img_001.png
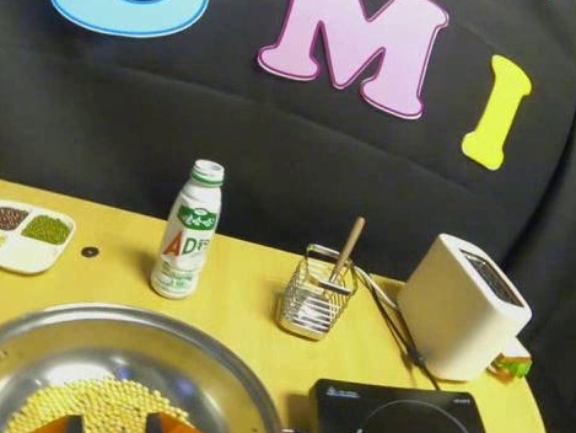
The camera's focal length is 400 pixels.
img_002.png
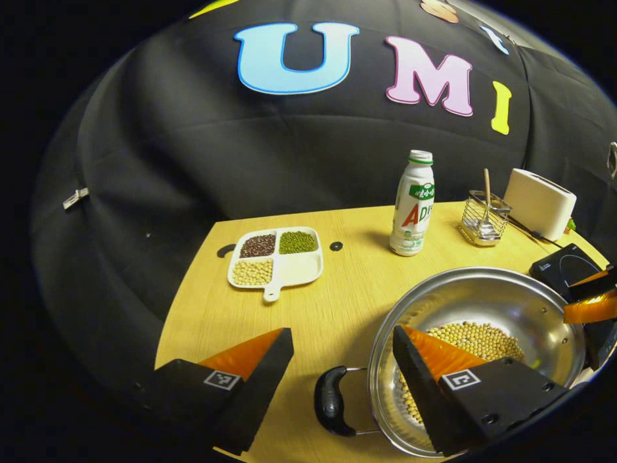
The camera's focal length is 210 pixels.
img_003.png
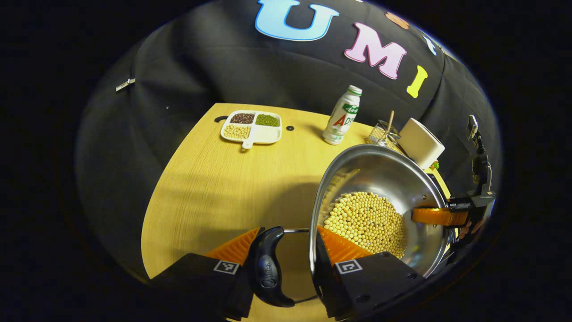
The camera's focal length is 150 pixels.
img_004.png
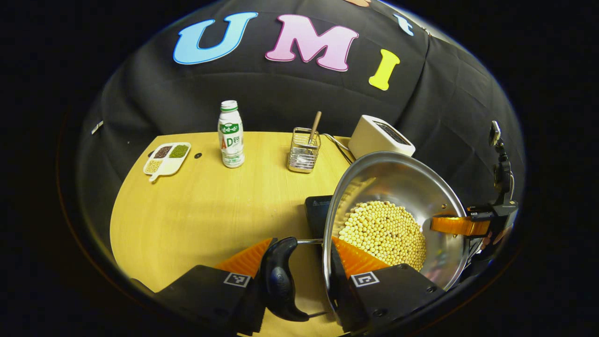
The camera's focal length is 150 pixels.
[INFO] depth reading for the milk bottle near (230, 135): 32.5 centimetres
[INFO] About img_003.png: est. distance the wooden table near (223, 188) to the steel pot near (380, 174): 29.1 centimetres
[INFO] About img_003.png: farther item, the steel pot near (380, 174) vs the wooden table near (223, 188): The wooden table
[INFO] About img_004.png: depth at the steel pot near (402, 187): 21.6 centimetres
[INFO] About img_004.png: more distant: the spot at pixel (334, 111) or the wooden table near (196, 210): The spot at pixel (334, 111)
